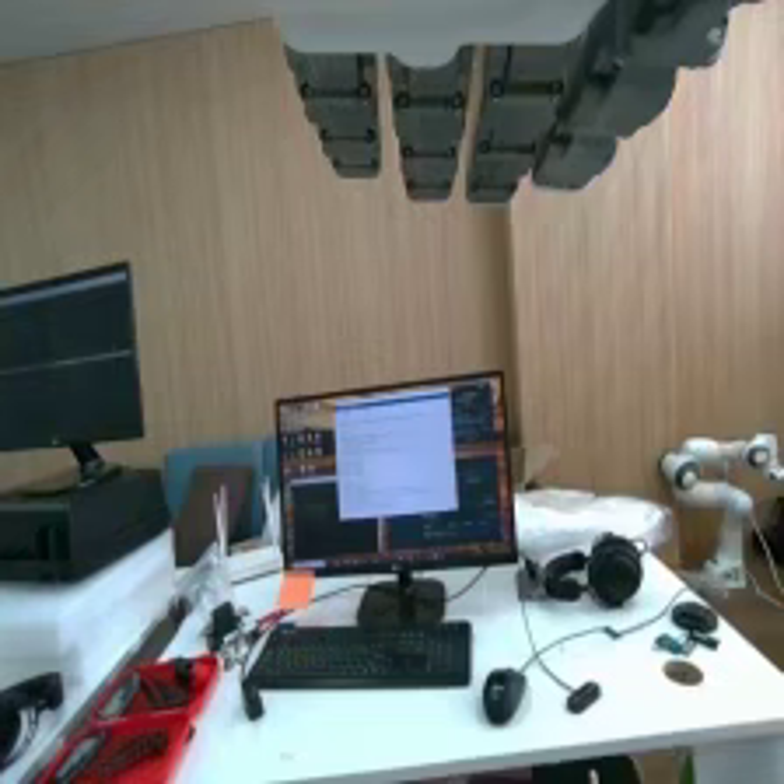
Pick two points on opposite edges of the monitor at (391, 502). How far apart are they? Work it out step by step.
Physical size: about 52.1 cm
Endpoints: (281, 511), (507, 493)
Apparent size = sqrt((507 - 281)^2 + (511 - 493)^2) = 227 px
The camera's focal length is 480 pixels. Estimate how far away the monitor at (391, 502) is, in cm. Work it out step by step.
Depth = focal length * physical size / apparent size = 480 * 52.1 / 227 = 110.2 cm
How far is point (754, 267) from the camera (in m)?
2.540
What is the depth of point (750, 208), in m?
2.520
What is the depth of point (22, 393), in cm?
123.4
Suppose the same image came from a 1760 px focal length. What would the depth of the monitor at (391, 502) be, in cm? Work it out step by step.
Depth = focal length * physical size / apparent size = 1760 * 52.1 / 227 = 403.9 cm
